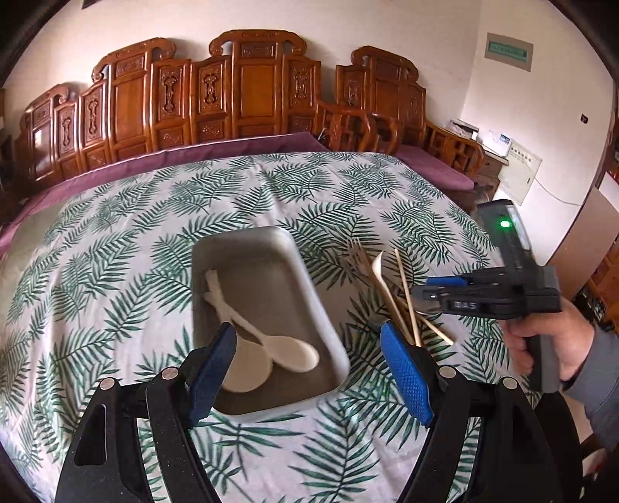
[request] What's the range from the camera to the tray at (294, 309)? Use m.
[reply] 0.276 metres
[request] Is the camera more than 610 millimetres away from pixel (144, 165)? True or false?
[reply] true
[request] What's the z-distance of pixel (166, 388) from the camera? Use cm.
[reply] 6.3 centimetres
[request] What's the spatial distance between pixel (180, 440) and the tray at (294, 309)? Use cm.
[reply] 23.2 centimetres
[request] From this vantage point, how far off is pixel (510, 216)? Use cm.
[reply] 14.2 centimetres
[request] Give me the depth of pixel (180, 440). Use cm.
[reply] 4.4 centimetres
